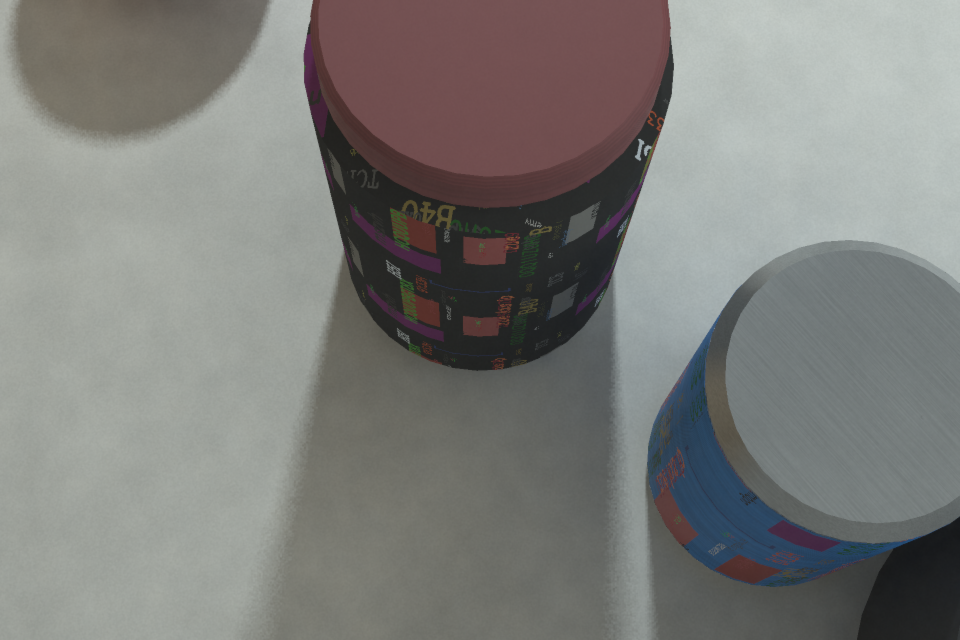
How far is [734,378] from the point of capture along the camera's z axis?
311 millimetres

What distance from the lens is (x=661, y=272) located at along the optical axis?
1.428 feet

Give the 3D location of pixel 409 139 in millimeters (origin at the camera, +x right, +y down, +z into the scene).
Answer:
(-15, -39, 286)

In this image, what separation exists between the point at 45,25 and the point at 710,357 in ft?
0.894

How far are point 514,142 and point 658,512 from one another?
0.167 meters

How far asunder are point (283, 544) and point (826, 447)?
0.177 meters

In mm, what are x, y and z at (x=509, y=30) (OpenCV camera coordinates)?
(7, -64, 294)

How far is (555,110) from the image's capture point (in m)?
0.289

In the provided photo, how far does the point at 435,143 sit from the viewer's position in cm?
28.6

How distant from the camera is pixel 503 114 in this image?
0.288 metres

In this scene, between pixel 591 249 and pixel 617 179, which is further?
pixel 591 249

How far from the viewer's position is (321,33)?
0.293 metres

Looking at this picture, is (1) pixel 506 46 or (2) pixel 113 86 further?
(2) pixel 113 86

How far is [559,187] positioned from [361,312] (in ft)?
0.494

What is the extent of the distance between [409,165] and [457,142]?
0.038 ft

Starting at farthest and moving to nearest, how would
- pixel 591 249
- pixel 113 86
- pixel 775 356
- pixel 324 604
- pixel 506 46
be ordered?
1. pixel 113 86
2. pixel 324 604
3. pixel 591 249
4. pixel 775 356
5. pixel 506 46

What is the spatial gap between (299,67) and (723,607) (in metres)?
0.226

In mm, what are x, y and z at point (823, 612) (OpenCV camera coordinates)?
(104, 89, 404)

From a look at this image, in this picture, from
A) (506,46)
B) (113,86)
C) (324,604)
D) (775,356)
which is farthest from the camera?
(113,86)

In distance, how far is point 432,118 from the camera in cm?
28.8

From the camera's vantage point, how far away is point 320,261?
17.11 inches

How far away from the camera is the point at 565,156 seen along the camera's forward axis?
0.936 feet
